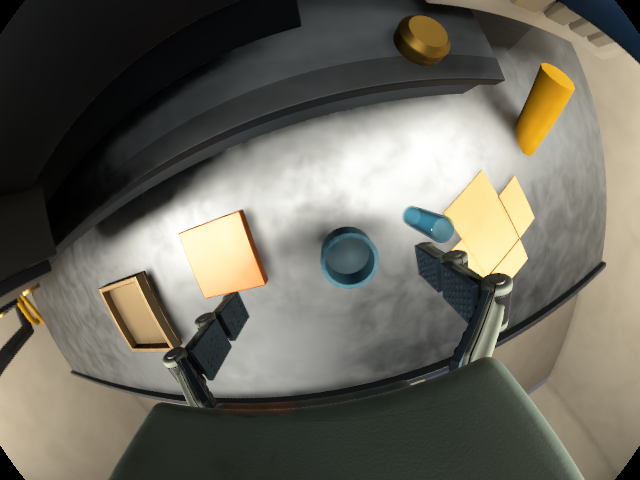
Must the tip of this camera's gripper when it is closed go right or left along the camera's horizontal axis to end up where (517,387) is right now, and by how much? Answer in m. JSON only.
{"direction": "right", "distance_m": 0.031}

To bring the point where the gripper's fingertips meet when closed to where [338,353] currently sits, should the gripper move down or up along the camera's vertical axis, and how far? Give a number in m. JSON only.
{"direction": "down", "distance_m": 0.145}

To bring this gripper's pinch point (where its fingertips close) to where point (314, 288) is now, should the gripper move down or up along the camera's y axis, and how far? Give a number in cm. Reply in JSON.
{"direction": "down", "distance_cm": 3.1}

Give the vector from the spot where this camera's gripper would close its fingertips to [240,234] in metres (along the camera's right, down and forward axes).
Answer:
(-0.102, -0.040, 0.100)

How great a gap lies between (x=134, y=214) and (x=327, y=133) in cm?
31.9

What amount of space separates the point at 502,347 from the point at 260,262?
6.631 ft

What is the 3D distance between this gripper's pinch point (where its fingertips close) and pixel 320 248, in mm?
123

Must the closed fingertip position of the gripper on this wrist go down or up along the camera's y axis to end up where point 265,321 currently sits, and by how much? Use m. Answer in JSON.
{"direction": "down", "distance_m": 0.087}

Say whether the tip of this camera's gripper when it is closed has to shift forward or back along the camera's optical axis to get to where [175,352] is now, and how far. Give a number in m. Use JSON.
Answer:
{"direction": "back", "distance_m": 0.070}

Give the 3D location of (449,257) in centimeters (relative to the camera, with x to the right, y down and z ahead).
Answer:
(7.6, 1.0, 11.9)

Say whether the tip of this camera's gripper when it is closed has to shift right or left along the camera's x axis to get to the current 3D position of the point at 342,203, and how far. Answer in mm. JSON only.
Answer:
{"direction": "right", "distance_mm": 22}

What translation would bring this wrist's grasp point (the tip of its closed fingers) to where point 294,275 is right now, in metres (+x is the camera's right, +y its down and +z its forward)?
(-0.039, 0.013, 0.131)

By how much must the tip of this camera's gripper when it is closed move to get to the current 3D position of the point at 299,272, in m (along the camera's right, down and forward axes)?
(-0.032, 0.009, 0.129)

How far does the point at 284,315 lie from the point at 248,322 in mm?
60

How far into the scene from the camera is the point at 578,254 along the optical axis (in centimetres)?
27.9

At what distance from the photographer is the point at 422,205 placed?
0.887 feet

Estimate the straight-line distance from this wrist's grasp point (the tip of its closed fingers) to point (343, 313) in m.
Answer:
0.162

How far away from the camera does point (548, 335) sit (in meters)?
1.284

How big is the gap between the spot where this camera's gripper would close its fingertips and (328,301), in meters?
0.148

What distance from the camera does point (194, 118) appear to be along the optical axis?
0.166 m
